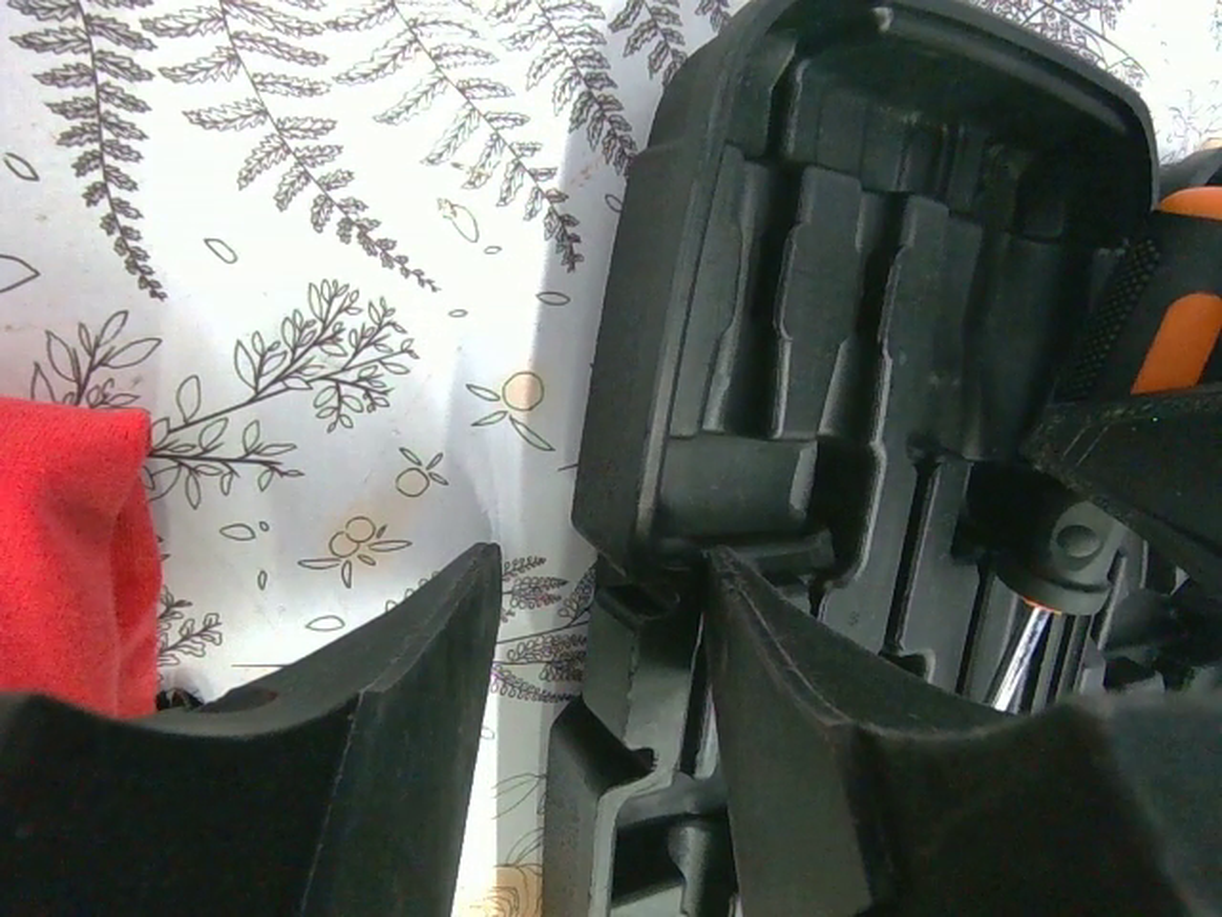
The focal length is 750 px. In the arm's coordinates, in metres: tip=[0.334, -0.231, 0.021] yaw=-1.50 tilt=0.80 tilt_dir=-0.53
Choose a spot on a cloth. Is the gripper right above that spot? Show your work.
Cloth: at (79, 539)
Where the gripper would land: (596, 561)
Error right in the image: about -0.083 m
Error up in the image: about 0.022 m
Image right, in the arm's axes = (cos(yaw), sin(yaw)) = (cos(-1.50), sin(-1.50)) = (0.071, -0.997)
Image up, in the arm's axes = (-sin(yaw), cos(yaw)) = (0.997, 0.071)
Move = error right * image right + error up * image up = -0.083 * (0.071, -0.997) + 0.022 * (0.997, 0.071) = (0.016, 0.084) m
Target = tip + move = (0.334, -0.231) + (0.016, 0.084) = (0.350, -0.147) m
Distance to move = sqrt(0.016^2 + 0.084^2) = 0.086 m
Lined up (within 0.02 m)? 0.086 >= 0.02, so no
